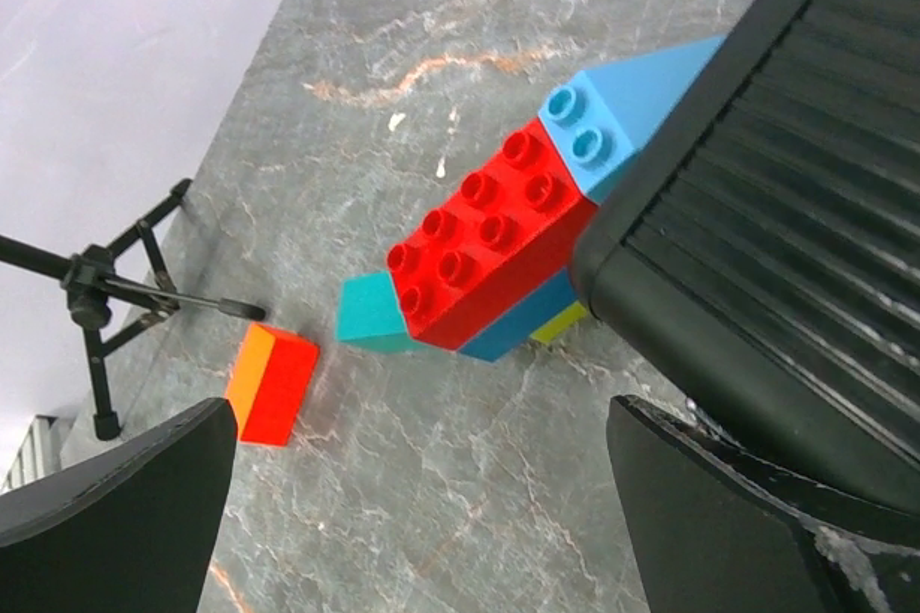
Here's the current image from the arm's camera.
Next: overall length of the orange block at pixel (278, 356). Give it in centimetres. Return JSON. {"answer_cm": 5}
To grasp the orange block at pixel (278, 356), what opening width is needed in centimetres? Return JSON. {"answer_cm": 3}
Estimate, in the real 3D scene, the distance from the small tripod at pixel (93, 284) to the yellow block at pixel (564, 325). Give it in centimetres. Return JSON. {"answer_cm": 29}
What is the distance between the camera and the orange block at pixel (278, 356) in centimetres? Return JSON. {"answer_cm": 29}
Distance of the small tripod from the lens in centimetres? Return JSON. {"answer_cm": 37}
